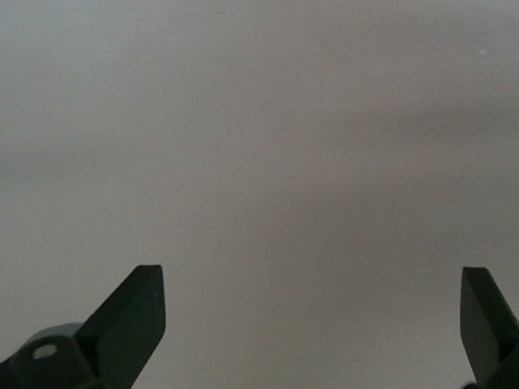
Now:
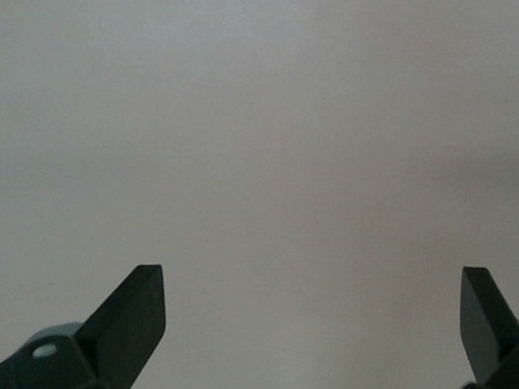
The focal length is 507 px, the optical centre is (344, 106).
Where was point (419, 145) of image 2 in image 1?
[277, 212]
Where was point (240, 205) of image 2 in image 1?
[40, 311]
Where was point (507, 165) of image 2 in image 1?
[388, 226]
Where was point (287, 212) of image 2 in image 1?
hidden
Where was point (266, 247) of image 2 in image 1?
hidden
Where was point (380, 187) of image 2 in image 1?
[231, 268]
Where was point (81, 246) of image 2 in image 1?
out of view
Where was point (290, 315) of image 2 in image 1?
out of view
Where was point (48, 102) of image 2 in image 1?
out of view
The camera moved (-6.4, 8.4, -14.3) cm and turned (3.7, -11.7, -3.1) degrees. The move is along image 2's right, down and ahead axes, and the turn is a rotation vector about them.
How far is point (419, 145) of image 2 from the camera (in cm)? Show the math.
In image 1: (277, 212)
Lens distortion: small
Without the rotation = (277, 212) rotated by (-3.7, 11.7, 3.1) degrees = (374, 245)
Shift in y = 245 − 145 = 100 px
Pixels from centre = 245 − 106 = 139 px
Depth = (focal length × move down − pixels from centre × move ahead) ÷ shift = (507 × 8.4 − 139 × (-14.3)) ÷ 100 = (4258.8 − (-1987.7)) ÷ 100 = 6246.5 ÷ 100 = 62.5 cm
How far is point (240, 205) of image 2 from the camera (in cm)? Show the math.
In image 1: (40, 311)
Lens distortion: small
Without the rotation = (40, 311) rotated by (-3.7, 11.7, 3.1) degrees = (151, 315)
Shift in y = 315 − 205 = 110 px
Pixels from centre = 315 − 106 = 209 px
Depth = (focal length × move down − pixels from centre × move ahead) ÷ shift = (507 × 8.4 − 209 × (-14.3)) ÷ 110 = (4258.8 − (-2988.7)) ÷ 110 = 7247.5 ÷ 110 = 65.9 cm
